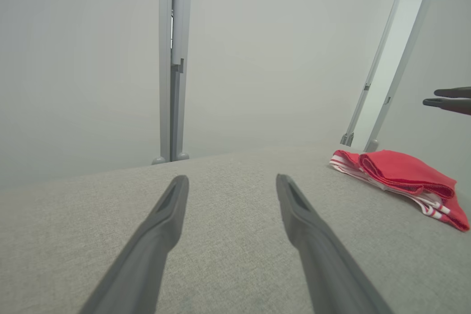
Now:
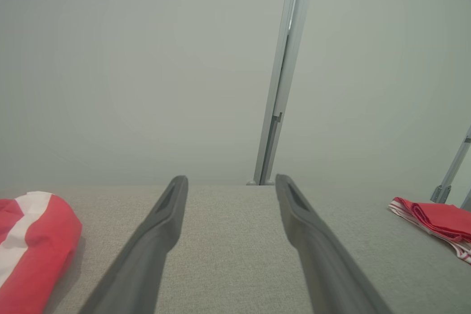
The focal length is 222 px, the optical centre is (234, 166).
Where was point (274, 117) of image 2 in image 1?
[173, 66]
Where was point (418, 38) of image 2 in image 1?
out of view
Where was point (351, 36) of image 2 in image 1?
out of view
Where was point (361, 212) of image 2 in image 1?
[305, 177]
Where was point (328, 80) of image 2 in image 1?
[236, 14]
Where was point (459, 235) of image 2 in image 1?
[421, 186]
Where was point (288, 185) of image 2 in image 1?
on the gripper
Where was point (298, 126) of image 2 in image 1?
[206, 78]
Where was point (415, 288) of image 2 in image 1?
[418, 287]
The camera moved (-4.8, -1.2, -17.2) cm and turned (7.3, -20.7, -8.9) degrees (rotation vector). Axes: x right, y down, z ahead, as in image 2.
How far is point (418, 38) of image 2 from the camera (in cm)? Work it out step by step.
In image 1: out of view, so can't triangulate
Estimated depth ≈ 74.8 cm
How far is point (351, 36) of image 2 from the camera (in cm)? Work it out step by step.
In image 1: out of view, so can't triangulate
Estimated depth ≈ 70.0 cm
